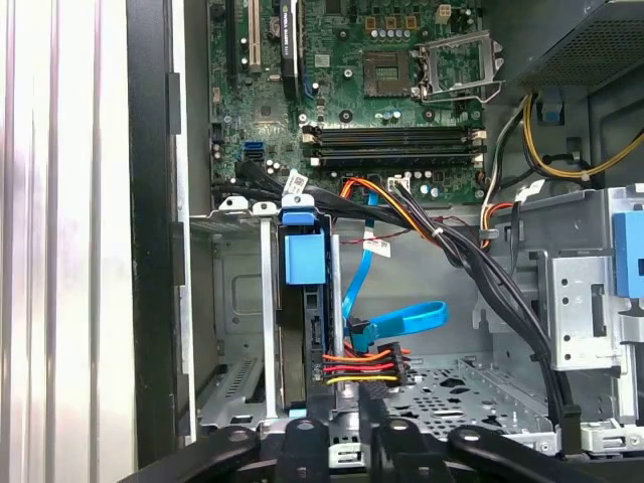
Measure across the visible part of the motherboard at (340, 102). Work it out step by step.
Actual size ≈ 24.4 cm
Edges: (210, 102), (483, 102)
Size in the image = 483 − 210 = 273 px
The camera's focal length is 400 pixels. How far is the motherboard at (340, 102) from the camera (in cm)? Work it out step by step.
Depth = focal length × actual size ÷ size in the image = 400 × 24.4 ÷ 273 = 35.8 cm
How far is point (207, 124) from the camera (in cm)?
34.3
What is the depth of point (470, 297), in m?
0.38
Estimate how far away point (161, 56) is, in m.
0.20
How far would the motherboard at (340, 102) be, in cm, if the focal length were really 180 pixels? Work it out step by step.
Depth = focal length × actual size ÷ size in the image = 180 × 24.4 ÷ 273 = 16.1 cm
